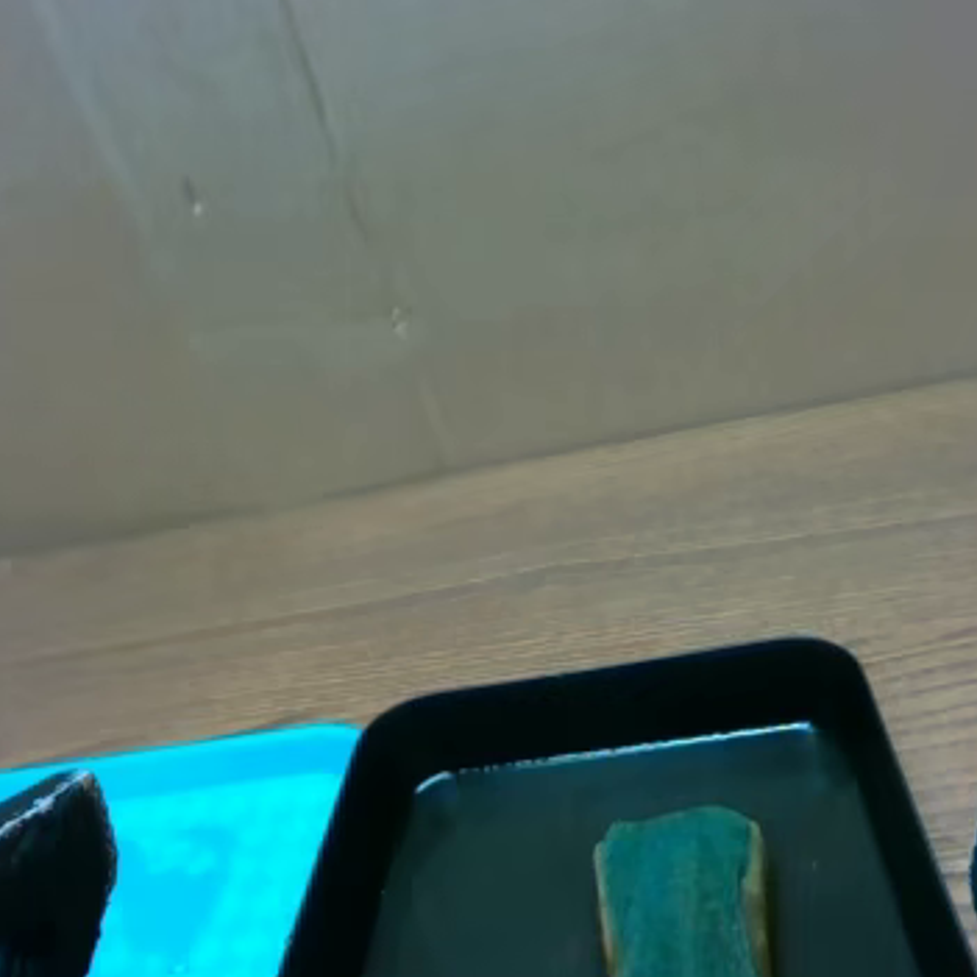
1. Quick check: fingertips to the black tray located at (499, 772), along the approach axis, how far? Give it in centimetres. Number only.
21.0
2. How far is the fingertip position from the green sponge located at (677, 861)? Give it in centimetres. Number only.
19.4
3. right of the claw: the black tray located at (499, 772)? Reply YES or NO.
NO.
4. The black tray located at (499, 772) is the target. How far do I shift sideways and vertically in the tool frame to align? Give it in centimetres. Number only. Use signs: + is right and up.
(-1.7, -18.0)
